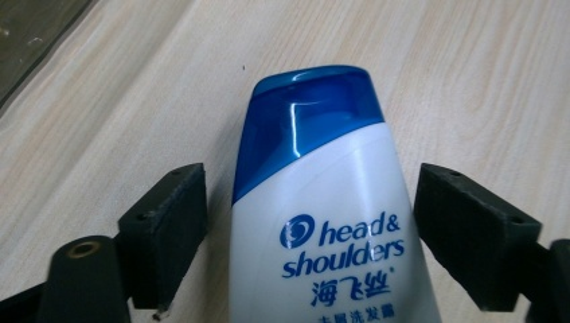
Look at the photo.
Input: how much farther is pixel 467,105 compared to the bottle @ 316,155
Use cm. Roughly is fine.
Output: 6 cm
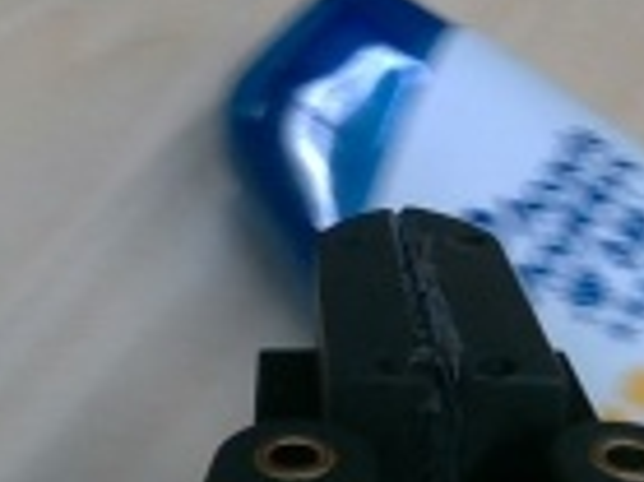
Input: how much farther is pixel 2,53 compared to pixel 349,257
Use cm. Roughly is fine.
Output: 9 cm
